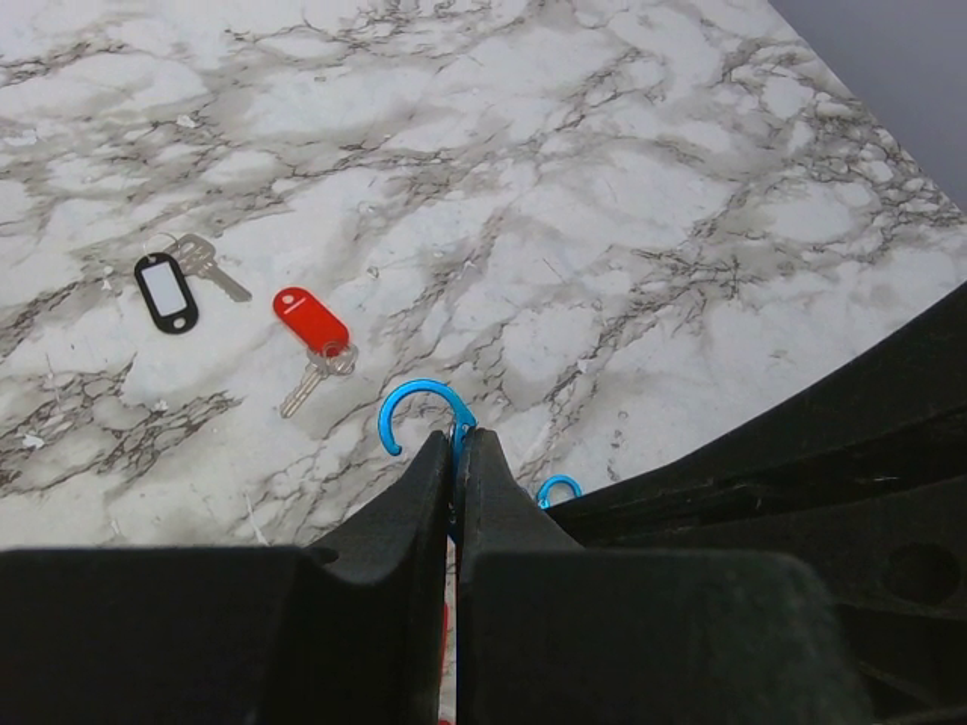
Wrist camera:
Query: Toward which side of the frame must the blue carabiner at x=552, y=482 be moved to get to the red-tagged key? Say left or right.
Result: left
Query: Image-space vertical direction of the blue carabiner relative to the red-tagged key: up or down?
Result: down
Query: Assess: is the red-tagged key too wide for a finger spread of 4 cm? Answer yes or no.
Result: no
